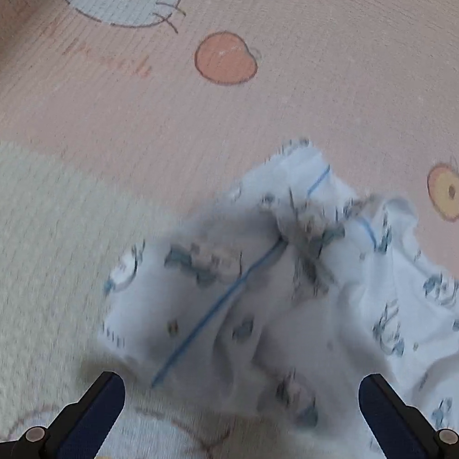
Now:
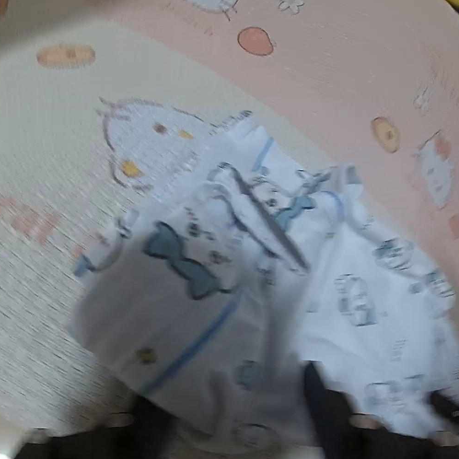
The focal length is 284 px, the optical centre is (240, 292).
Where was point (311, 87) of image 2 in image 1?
[334, 136]
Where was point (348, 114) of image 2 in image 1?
[394, 174]
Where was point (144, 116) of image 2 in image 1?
hidden
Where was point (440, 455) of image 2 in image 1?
on the gripper
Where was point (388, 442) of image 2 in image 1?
on the gripper
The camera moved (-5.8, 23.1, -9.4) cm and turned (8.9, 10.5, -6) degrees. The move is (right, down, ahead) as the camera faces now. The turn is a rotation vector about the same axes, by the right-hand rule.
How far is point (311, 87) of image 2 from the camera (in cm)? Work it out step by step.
Same point in image 1: (334, 136)
Lens distortion: too large to triangulate
Depth by eye ~ 36.8 cm
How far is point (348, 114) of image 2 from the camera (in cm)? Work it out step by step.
Same point in image 1: (394, 174)
Lens distortion: too large to triangulate
Depth by eye ~ 38.2 cm
